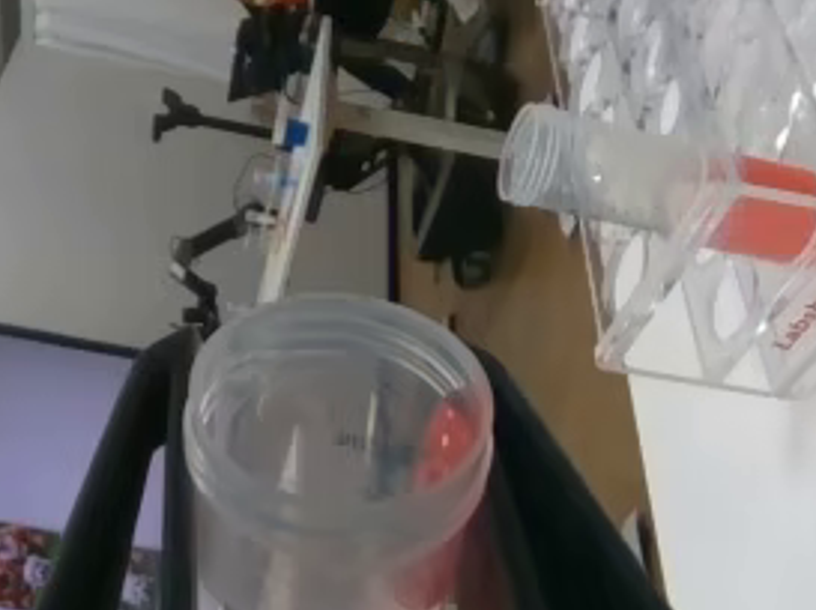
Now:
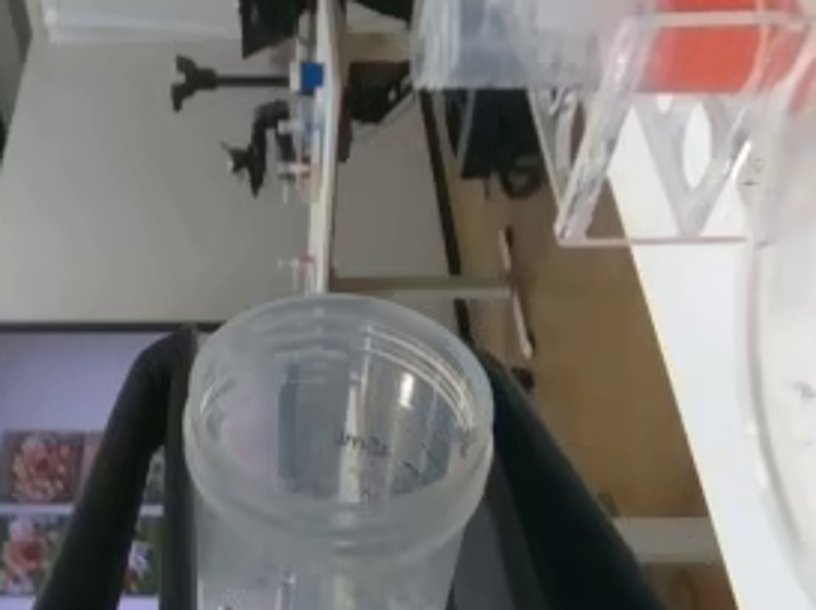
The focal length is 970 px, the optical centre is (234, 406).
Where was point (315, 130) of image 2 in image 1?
[289, 185]
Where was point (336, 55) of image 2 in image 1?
[323, 119]
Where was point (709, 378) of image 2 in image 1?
[696, 513]
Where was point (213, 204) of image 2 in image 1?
[172, 238]
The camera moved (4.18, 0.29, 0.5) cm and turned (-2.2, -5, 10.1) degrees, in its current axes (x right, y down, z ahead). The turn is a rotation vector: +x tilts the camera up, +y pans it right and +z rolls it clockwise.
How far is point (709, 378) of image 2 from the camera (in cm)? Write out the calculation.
In image 1: (696, 513)
Lens distortion: small
Without the rotation = (696, 513) rotated by (2.2, 5, -10.1) degrees = (812, 386)
Parallax in x = 812 − 709 = 103 px
Pixels from centre = 812 − 234 = 578 px
Depth = (focal length × move right − pixels from centre × move ahead) / parallax = (970 × 4.18 − 578 × 0.5) / 103 = (4054.6 − 289) / 103 = 3765.6 / 103 = 36.6 cm
